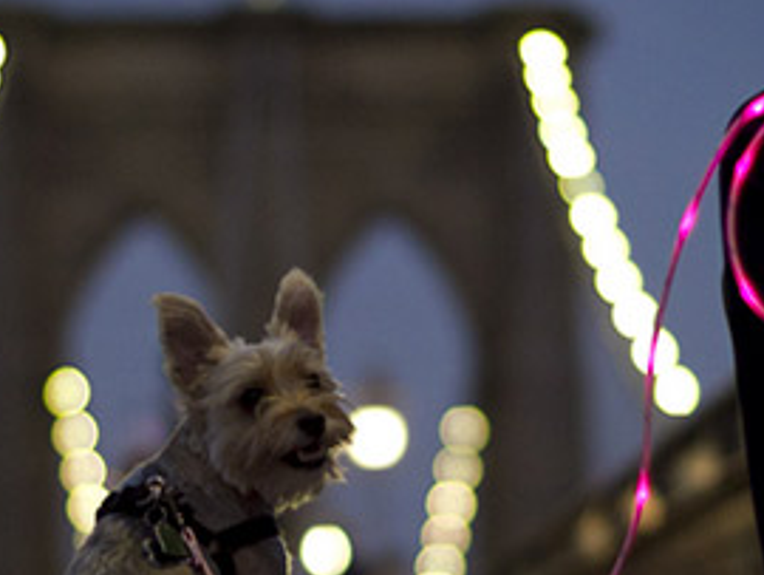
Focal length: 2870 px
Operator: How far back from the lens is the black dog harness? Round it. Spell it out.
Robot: Seven feet
